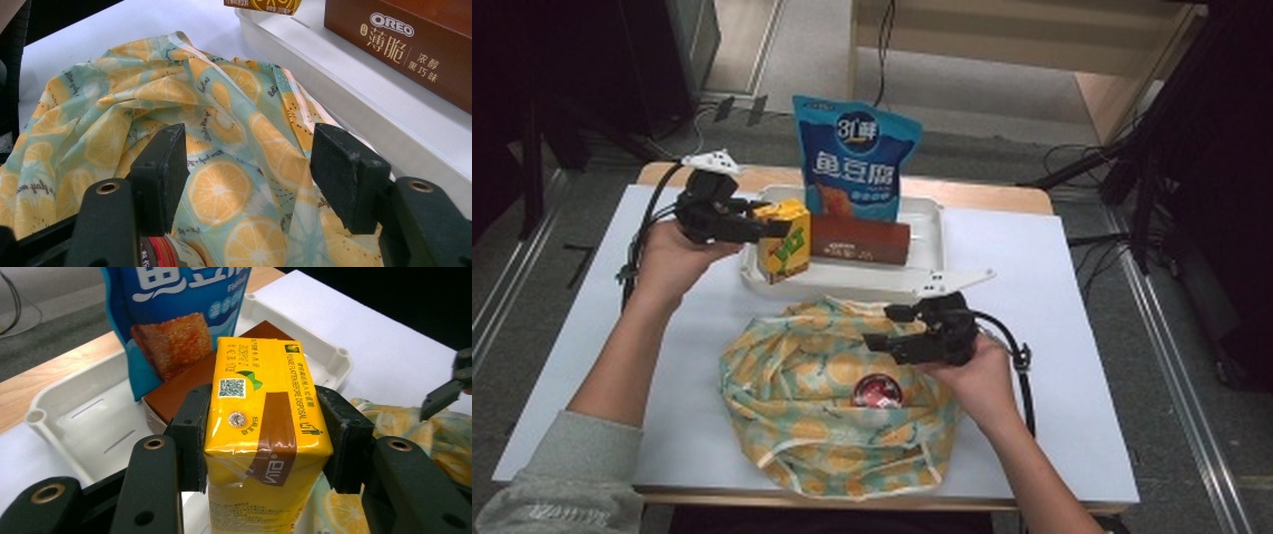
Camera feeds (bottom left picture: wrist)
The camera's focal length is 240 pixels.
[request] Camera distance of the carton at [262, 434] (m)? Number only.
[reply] 0.078
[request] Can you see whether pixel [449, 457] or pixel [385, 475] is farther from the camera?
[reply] pixel [449, 457]
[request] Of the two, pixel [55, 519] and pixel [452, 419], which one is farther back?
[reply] pixel [452, 419]
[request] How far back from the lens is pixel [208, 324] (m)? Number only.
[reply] 0.231
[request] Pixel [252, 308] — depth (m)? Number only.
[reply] 0.380
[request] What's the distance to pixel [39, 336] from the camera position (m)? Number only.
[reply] 1.204
